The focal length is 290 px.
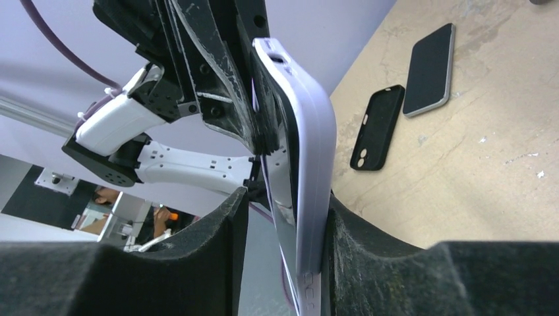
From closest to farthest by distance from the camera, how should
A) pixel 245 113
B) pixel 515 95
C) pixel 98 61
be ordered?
pixel 245 113 < pixel 515 95 < pixel 98 61

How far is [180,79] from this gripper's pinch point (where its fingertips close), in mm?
122

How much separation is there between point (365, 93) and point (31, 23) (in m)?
0.69

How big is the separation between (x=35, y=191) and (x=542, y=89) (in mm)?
1400

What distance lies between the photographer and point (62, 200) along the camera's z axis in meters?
1.06

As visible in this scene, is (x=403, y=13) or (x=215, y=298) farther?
(x=403, y=13)

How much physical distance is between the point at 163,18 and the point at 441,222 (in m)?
0.34

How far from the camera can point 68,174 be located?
39.67 inches

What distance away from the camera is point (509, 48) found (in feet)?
1.09

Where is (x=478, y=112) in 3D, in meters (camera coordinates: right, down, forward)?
(0.229, -0.060, 0.336)

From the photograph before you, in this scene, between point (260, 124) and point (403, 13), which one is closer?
point (260, 124)

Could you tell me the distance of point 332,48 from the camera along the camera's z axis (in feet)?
2.21

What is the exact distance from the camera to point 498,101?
320mm

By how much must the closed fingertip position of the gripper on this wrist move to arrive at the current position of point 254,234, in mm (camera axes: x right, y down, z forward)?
(-82, 183, 641)

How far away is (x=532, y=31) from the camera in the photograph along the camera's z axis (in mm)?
314

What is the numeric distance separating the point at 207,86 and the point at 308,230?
0.13 m

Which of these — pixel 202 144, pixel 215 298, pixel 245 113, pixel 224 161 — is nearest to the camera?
pixel 215 298

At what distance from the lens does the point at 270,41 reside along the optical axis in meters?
0.12

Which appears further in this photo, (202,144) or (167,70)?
(202,144)

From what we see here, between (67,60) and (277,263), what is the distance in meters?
0.64

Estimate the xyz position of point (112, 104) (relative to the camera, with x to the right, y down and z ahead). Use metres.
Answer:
(-0.219, -0.074, 0.361)

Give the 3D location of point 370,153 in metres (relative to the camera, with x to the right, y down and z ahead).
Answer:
(0.143, -0.015, 0.475)

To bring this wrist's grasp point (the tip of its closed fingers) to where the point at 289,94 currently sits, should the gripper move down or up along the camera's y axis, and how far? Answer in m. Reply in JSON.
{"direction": "up", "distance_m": 0.038}

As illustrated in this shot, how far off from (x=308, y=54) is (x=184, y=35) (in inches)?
21.22

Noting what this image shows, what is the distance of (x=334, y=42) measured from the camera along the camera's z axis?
26.17 inches

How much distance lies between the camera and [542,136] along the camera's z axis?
10.56 inches

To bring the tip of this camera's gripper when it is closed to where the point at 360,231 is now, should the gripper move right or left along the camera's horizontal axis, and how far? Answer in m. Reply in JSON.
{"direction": "right", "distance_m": 0.025}
